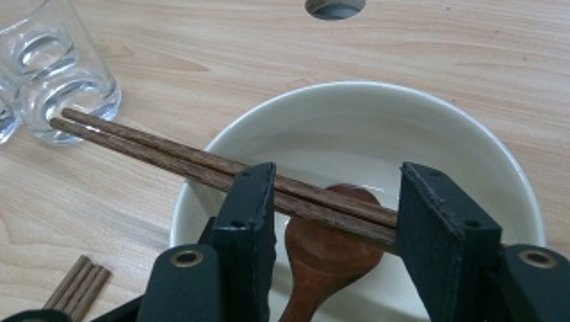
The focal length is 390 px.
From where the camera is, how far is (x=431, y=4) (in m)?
0.298

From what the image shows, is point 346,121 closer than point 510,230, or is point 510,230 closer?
point 510,230

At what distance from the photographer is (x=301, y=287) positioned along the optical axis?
12.6 centimetres

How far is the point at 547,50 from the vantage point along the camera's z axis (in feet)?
0.824

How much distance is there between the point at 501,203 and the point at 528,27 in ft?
0.656

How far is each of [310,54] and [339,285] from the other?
0.193m

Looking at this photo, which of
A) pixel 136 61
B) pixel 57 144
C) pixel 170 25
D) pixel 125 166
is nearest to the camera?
pixel 125 166

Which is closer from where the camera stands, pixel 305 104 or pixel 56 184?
pixel 305 104

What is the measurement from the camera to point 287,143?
0.172 metres

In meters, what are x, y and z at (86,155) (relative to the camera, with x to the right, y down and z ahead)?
(-0.128, -0.003, 0.256)

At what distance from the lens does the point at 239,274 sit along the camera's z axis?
2.91 inches

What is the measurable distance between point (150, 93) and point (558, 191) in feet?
0.863

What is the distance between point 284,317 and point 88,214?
0.162m

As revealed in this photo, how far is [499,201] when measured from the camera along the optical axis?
5.19 inches

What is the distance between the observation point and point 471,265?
0.229 ft

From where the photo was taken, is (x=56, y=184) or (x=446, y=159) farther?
(x=56, y=184)

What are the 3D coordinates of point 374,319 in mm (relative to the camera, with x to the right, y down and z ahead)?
(39, 68, 162)

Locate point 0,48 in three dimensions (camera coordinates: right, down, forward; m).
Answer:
(-0.143, -0.057, 0.202)

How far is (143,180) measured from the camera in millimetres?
237

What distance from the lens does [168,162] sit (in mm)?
147

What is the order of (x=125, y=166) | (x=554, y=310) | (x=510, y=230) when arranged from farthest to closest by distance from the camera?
(x=125, y=166) > (x=510, y=230) > (x=554, y=310)

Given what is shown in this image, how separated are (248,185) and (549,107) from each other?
0.216m

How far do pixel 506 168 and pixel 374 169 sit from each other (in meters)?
0.061
